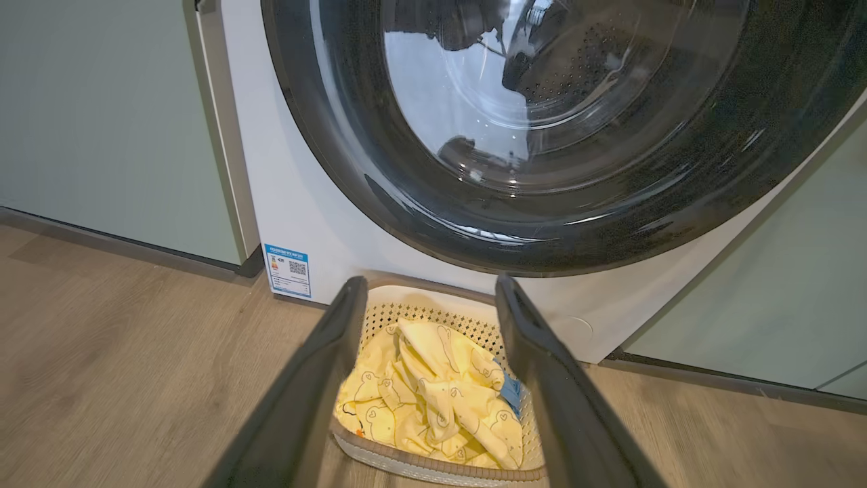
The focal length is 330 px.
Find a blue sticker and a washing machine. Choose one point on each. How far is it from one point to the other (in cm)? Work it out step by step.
Blue sticker: at (287, 263), depth ≈ 51.3 cm
Washing machine: at (549, 141), depth ≈ 34.4 cm
Offset in the image plane ≈ 37.3 cm
Depth offset = 51.3 - 34.4 = 16.9 cm
Straight-line distance = √(offset in the image plane² + depth offset²) = √(37.3² + 16.9²) = 40.9 cm
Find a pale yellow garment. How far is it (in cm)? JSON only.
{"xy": [423, 404], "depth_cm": 43.1}
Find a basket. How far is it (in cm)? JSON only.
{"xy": [464, 314], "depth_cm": 50.7}
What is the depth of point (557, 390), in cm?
6.4
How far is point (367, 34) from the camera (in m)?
0.28
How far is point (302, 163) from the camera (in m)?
0.39
